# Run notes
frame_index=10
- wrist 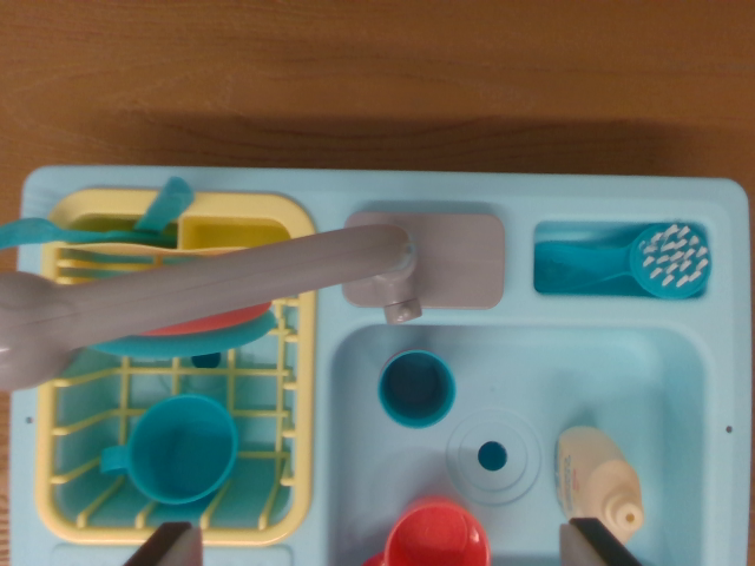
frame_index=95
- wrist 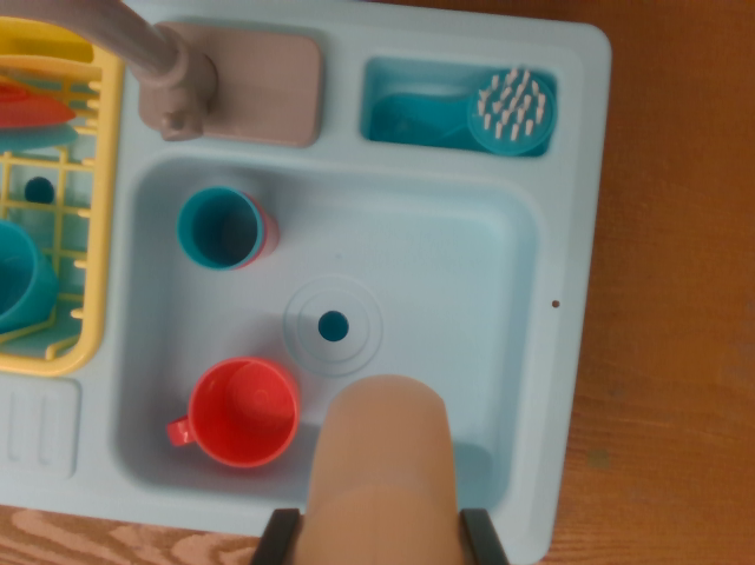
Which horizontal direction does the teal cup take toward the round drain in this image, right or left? right
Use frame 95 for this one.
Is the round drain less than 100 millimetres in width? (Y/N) Y
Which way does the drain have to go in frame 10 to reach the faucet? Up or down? up
